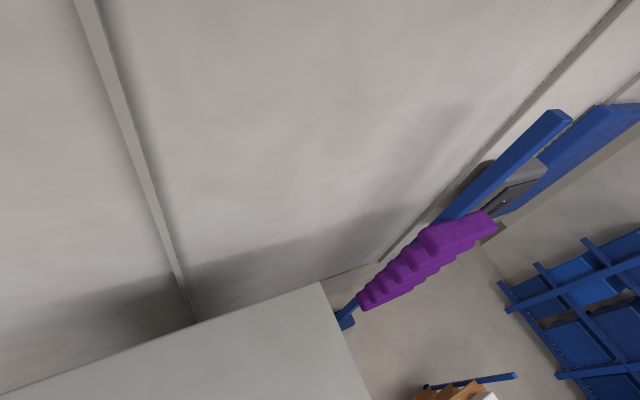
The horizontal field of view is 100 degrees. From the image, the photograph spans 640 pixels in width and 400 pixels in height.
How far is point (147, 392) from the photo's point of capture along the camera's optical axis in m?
0.886

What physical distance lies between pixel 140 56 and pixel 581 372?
17.049 feet

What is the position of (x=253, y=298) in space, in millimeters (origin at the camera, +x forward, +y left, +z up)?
(2398, 595, -881)

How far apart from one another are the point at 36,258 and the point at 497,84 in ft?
6.941

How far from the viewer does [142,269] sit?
132.1cm

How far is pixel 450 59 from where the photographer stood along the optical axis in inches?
41.93

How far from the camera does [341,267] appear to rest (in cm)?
280.4

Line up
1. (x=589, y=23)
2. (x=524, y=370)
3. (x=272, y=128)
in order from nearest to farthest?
(x=272, y=128)
(x=589, y=23)
(x=524, y=370)

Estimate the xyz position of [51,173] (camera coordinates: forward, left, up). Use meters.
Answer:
(0.760, 0.761, 0.075)

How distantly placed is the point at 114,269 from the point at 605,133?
3.786 m

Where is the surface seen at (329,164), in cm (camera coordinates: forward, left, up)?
(128.1, -4.5, 17.0)

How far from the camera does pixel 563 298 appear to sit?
11.026 feet

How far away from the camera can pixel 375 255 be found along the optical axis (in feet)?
9.843

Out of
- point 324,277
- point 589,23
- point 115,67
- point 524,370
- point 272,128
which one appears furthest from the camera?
point 524,370

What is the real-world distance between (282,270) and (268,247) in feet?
1.662

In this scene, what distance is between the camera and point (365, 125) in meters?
1.166

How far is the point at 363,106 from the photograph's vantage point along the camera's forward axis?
3.508 ft

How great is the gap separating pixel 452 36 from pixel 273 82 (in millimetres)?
686

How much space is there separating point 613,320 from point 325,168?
13.365 ft

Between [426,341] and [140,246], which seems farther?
[426,341]

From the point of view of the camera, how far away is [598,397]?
3.318 m

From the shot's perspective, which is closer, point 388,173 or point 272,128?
point 272,128

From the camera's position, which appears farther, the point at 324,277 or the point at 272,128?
the point at 324,277
